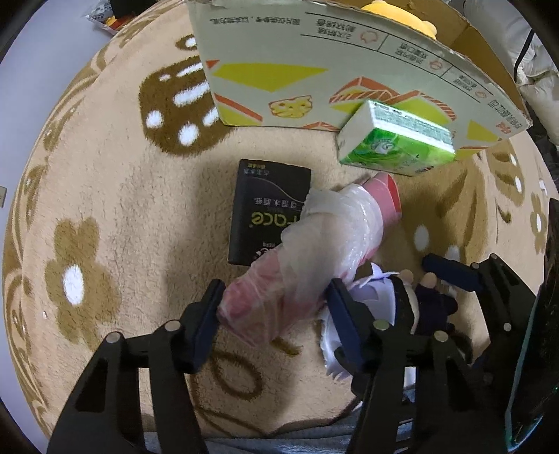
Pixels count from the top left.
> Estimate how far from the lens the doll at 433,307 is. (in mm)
115 millimetres.
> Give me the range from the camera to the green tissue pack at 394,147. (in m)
0.107 metres.
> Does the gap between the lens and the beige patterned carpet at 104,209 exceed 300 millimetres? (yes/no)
No.
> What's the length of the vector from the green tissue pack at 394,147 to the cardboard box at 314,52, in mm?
70 millimetres.
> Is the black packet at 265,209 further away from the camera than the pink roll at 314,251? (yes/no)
Yes.
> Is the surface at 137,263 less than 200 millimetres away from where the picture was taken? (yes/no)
Yes.
